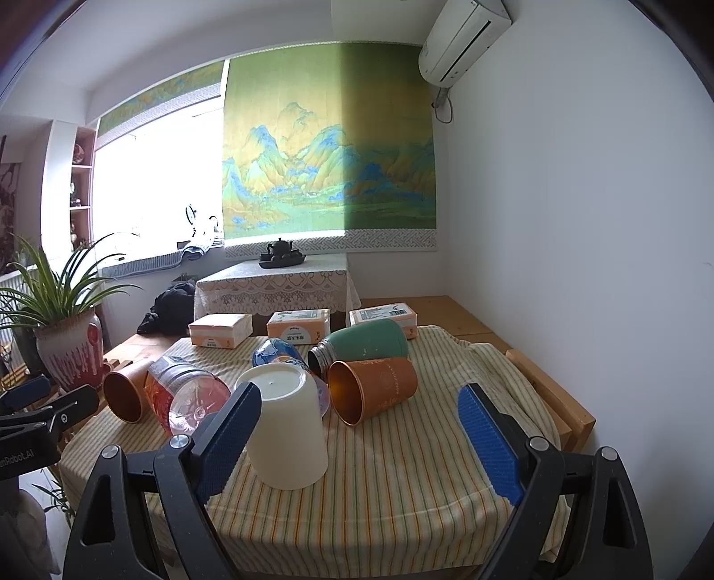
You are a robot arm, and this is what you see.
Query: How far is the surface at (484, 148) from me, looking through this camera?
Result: The surface at (484, 148) sits about 1147 mm away.
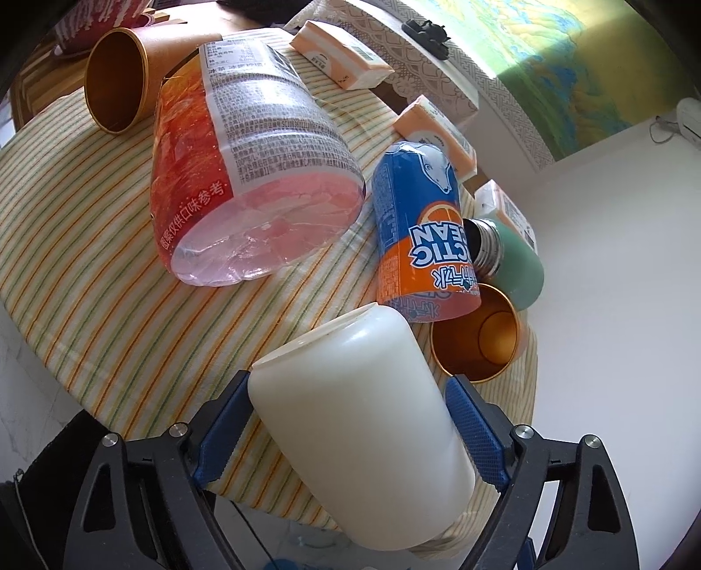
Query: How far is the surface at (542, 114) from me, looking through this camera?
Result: The surface at (542, 114) sits about 959 mm away.
